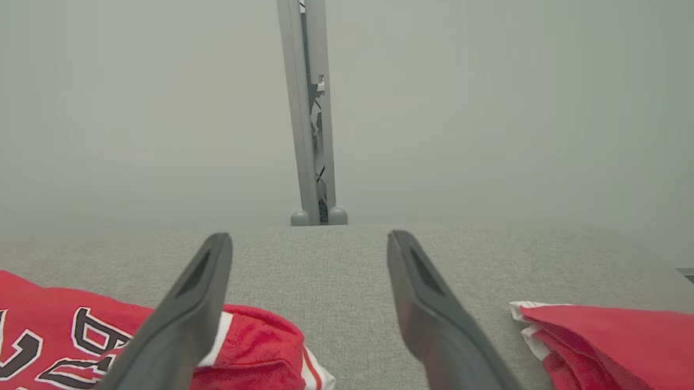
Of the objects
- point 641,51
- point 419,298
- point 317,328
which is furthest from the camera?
point 641,51

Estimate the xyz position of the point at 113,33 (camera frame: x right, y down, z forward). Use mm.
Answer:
(-399, -278, 629)

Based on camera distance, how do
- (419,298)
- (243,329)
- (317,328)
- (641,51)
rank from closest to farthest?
(419,298), (243,329), (317,328), (641,51)

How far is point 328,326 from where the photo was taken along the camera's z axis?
0.309m

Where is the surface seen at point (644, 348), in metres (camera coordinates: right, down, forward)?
(0.173, 0.090, 0.236)

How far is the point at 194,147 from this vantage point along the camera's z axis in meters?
0.721

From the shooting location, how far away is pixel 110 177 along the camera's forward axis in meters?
0.738

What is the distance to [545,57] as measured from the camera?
2.188 feet

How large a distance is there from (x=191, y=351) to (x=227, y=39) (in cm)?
66.2

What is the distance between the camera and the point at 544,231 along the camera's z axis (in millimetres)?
468

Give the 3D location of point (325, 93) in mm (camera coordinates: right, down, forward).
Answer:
(-39, -179, 691)

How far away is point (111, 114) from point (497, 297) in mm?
705

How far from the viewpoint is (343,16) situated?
2.094ft

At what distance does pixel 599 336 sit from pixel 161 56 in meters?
0.703

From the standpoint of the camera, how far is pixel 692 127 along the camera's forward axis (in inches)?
28.20

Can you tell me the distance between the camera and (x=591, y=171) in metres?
0.756

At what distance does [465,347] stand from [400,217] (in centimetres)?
73.1

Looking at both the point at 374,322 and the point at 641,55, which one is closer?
the point at 374,322

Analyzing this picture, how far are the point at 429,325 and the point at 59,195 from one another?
91.5 centimetres

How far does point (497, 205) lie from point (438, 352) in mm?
762

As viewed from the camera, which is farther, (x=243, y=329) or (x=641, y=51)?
(x=641, y=51)

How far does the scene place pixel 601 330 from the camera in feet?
0.808

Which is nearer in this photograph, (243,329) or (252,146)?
(243,329)
